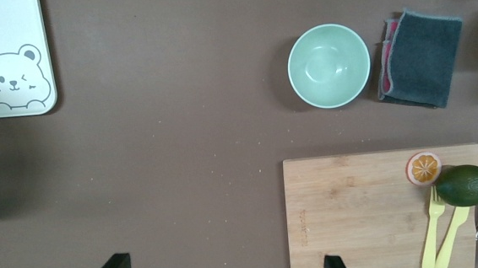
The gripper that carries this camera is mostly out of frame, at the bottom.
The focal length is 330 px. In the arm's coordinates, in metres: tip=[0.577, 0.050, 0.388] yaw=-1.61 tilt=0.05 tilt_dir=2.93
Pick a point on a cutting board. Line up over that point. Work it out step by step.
Cutting board: pixel (354, 206)
Going straight down, the gripper lands at: (245, 142)
Error right in the image ≈ 0.183 m
Error up in the image ≈ -0.111 m
Image right, in the arm's axes = (cos(yaw), sin(yaw)) = (cos(-1.61), sin(-1.61)) = (-0.039, -0.999)
Image up, in the arm's axes = (-sin(yaw), cos(yaw)) = (0.999, -0.039)
Move = error right × image right + error up × image up = 0.183 × (-0.039, -0.999) + (-0.111) × (0.999, -0.039) = (-0.118, -0.178) m
New position = tip + move = (0.577, 0.050) + (-0.118, -0.178) = (0.459, -0.128) m
Length of the move = √((-0.118)² + (-0.178)²) = 0.214 m
Lined up to begin with (within 0.02 m)? 0.214 ≥ 0.02, so no
